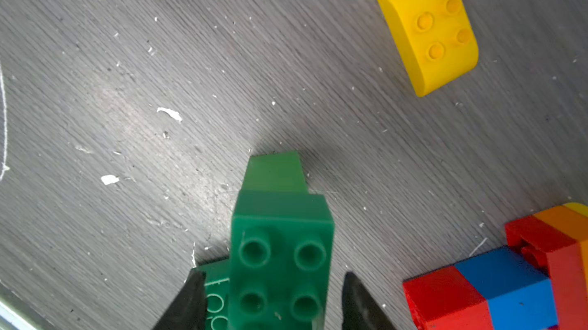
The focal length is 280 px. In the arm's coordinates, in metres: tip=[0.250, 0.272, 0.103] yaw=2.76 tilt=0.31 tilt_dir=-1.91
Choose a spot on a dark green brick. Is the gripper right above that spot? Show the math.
Dark green brick: pixel (282, 263)
Where the gripper would land: (281, 285)
Error right in the picture ≈ 0.000 m
Error up in the picture ≈ 0.016 m
Picture right, in the arm's axes = (cos(yaw), sin(yaw)) = (cos(2.76), sin(2.76)) = (-0.928, 0.372)
Picture up, in the arm's axes = (-sin(yaw), cos(yaw)) = (-0.372, -0.928)
Move = error right × picture right + error up × picture up = 0.000 × (-0.928, 0.372) + 0.016 × (-0.372, -0.928) = (-0.006, -0.015) m
Goal = tip + move = (0.250, 0.272) + (-0.006, -0.015) = (0.244, 0.257) m
Distance to move = √((-0.006)² + (-0.015)²) = 0.016 m
Lined up (within 0.02 m)? 0.016 < 0.02, so yes
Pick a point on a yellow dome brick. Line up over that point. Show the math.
Yellow dome brick: pixel (427, 28)
Where the gripper would land: (281, 285)
Error right in the picture ≈ 0.075 m
Error up in the picture ≈ 0.090 m
Picture right, in the arm's axes = (cos(yaw), sin(yaw)) = (cos(2.76), sin(2.76)) = (-0.928, 0.372)
Picture up, in the arm's axes = (-sin(yaw), cos(yaw)) = (-0.372, -0.928)
Move = error right × picture right + error up × picture up = 0.075 × (-0.928, 0.372) + 0.090 × (-0.372, -0.928) = (-0.103, -0.056) m
Goal = tip + move = (0.250, 0.272) + (-0.103, -0.056) = (0.147, 0.216) m
Distance to move = √((-0.103)² + (-0.056)²) = 0.117 m
Lined up before moving (within 0.02 m)? 0.117 ≥ 0.02, so no
